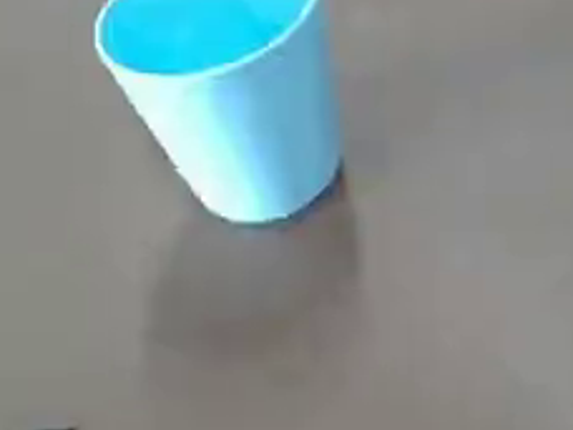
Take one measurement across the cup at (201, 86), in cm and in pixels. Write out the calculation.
Real size ≈ 6.8 cm
Edge pixels: (126, 96), (330, 70)
Size in the image = √((330 - 126)² + (96 - 70)²) = 206 px
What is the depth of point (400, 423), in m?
0.29
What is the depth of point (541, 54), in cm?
40.7
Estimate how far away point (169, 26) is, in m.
0.35
